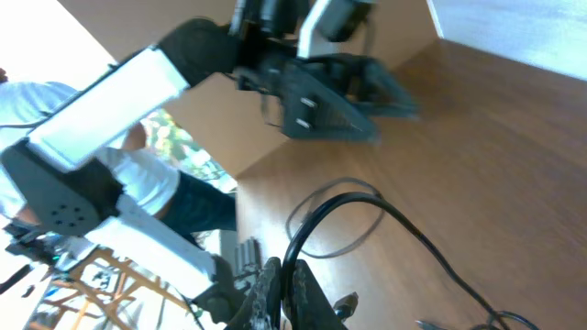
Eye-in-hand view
Prompt: i need the depth for the spot at pixel column 261, row 288
I need it in mm. Format: JSON
Response: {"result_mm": 72}

Prompt: What's the depth to the spot at pixel column 441, row 159? I need it in mm. Format: JSON
Response: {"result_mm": 609}

Prompt: Depth check: is the spot at pixel column 496, row 303 in front of the spot at pixel column 454, row 268 from the camera's point of view? Format: JSON
Response: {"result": true}

Prompt: Answer this for the image: the spot at pixel column 120, row 16 closer to the camera than the spot at pixel column 121, row 247? Format: JSON
Response: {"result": false}

